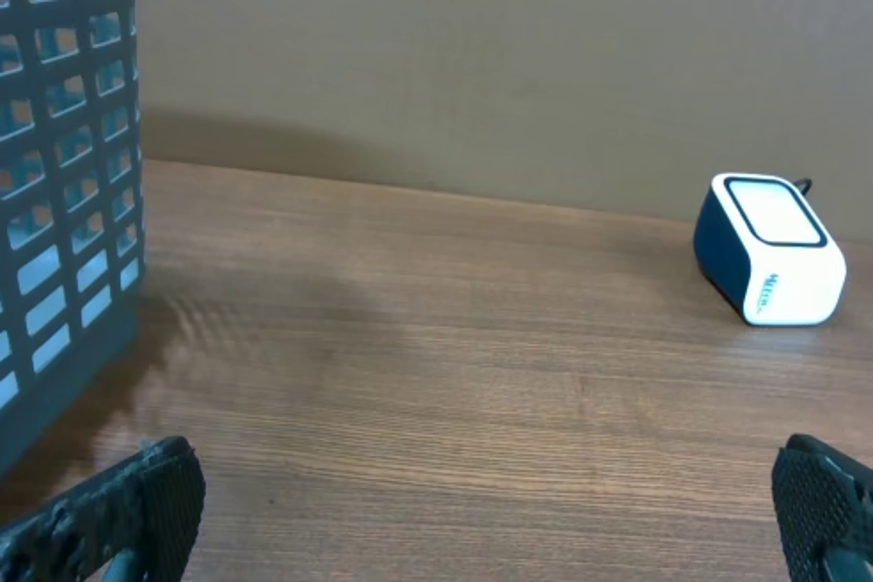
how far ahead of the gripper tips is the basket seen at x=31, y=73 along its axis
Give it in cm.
About 16.6 cm.
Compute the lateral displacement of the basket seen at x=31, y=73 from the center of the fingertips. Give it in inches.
Left: 7.2 in.
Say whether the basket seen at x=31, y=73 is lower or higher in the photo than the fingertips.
Higher.
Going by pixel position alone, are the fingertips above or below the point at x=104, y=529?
Above.
